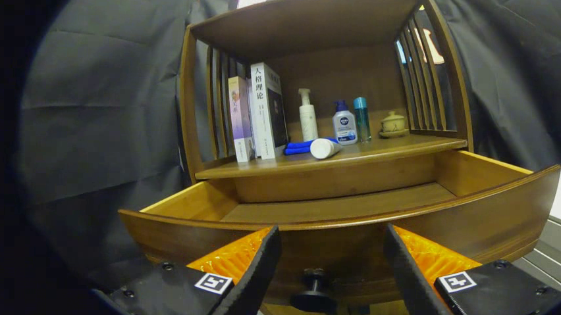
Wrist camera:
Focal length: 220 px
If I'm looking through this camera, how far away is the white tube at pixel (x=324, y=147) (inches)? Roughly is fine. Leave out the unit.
14
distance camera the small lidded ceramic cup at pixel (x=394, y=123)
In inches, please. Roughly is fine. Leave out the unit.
21
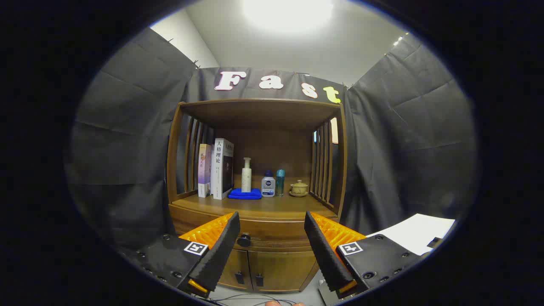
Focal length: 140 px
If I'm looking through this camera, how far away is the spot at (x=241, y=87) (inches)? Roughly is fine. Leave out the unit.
43
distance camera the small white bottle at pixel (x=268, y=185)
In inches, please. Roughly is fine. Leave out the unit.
23
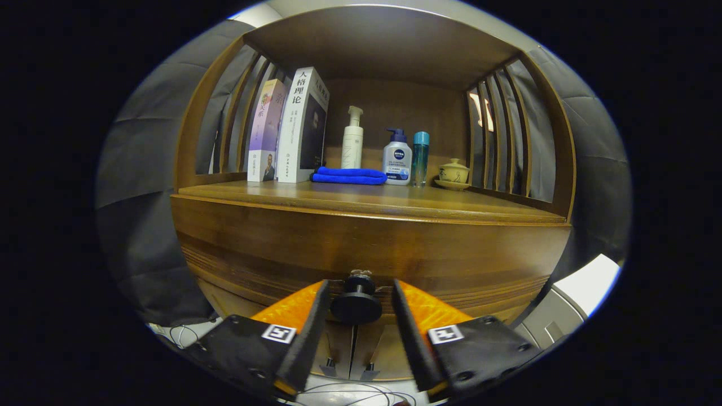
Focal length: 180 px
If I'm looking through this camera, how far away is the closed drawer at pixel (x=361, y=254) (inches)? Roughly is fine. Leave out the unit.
6
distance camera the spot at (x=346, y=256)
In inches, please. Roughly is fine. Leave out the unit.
6
